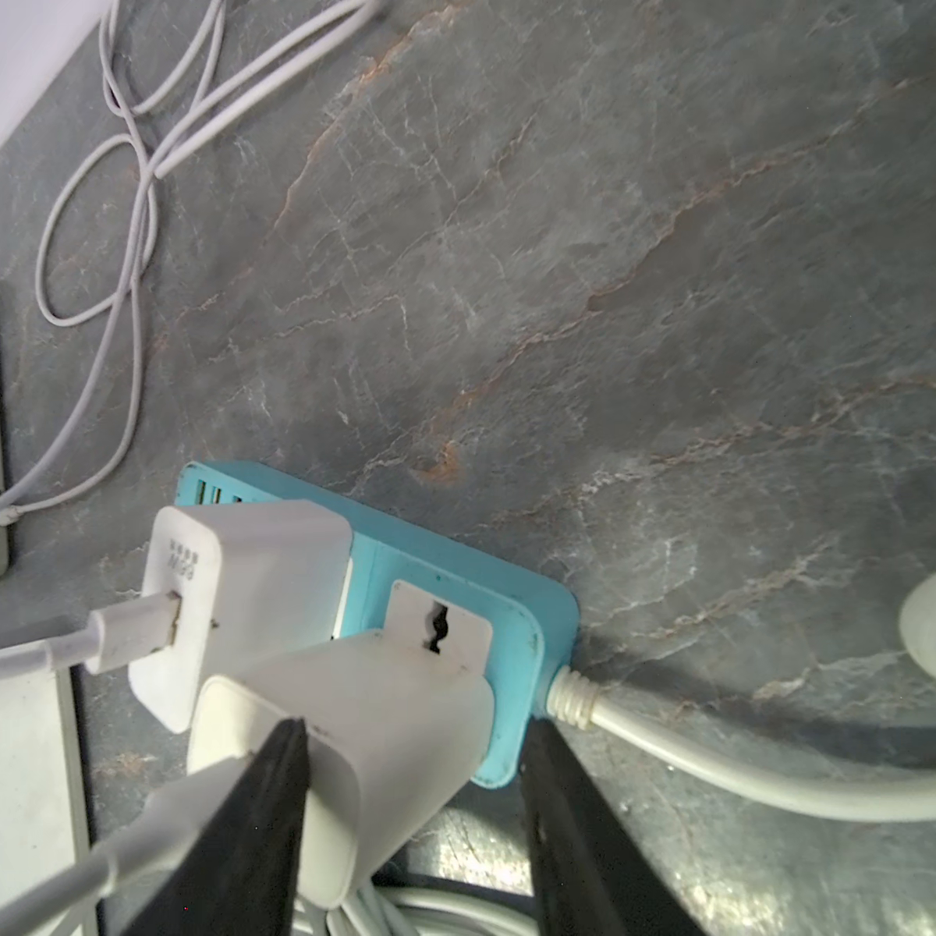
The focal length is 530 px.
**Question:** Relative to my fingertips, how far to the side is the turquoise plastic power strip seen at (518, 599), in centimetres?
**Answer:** That's 2.8cm to the right.

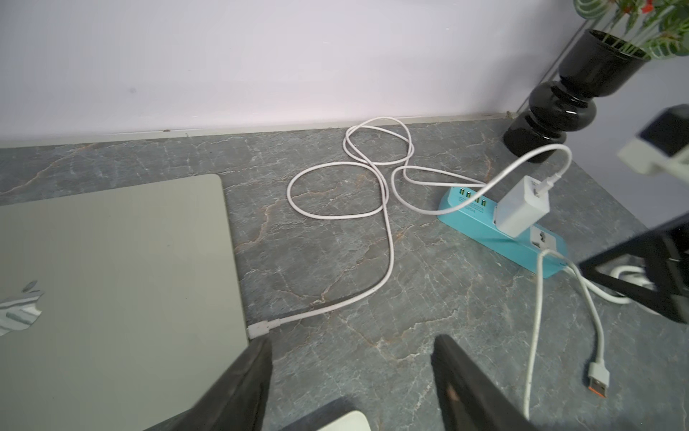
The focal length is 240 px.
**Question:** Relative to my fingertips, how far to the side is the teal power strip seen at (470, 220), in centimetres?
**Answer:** That's 16.0cm to the right.

